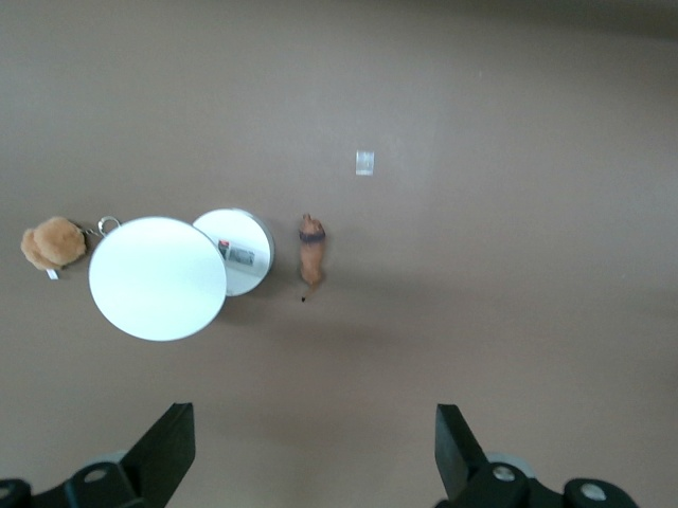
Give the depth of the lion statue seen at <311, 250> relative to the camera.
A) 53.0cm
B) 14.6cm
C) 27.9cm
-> A)
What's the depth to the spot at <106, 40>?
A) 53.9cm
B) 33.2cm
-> A)
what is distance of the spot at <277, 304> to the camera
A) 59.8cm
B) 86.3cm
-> A)
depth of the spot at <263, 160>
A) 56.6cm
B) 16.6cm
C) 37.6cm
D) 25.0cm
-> A)
